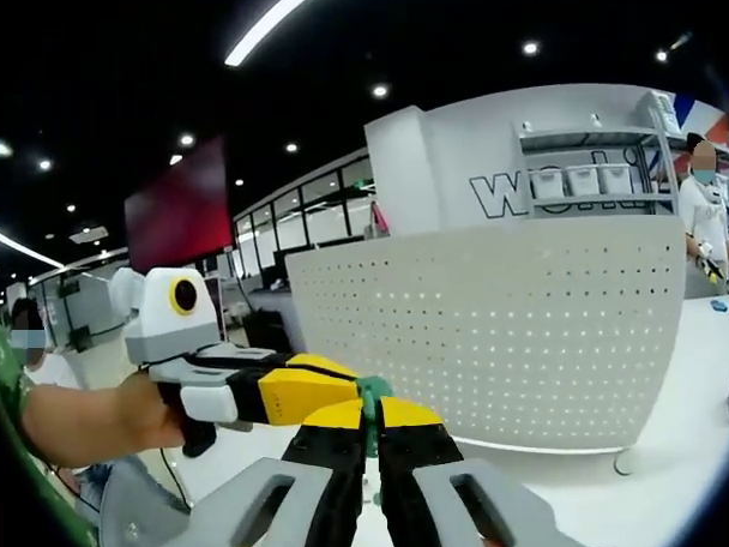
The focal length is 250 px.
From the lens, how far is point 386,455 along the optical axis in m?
0.060

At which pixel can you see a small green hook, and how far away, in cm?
[371, 392], 11.8 cm

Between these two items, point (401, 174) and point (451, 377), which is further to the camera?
point (401, 174)

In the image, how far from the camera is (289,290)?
253.0cm

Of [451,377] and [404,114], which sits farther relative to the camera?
[404,114]

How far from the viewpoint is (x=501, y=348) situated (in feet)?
0.975

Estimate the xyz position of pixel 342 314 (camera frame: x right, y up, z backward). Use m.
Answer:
(-0.042, -0.078, -0.473)

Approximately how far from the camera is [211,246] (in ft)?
2.057

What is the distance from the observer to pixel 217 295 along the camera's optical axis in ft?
2.428

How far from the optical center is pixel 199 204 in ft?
2.016

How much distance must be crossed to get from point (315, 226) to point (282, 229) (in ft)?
3.462

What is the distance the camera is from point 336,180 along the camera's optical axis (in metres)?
4.089

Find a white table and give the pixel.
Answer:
(692, 430)

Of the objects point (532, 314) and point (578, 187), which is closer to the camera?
point (532, 314)

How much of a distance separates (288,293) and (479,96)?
298.0 centimetres

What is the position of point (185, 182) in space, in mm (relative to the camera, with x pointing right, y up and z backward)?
(-566, 289, -616)

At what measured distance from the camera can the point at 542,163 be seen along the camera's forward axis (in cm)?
189.1

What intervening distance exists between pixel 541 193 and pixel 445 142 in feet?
4.297

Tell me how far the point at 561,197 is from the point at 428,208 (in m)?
1.367
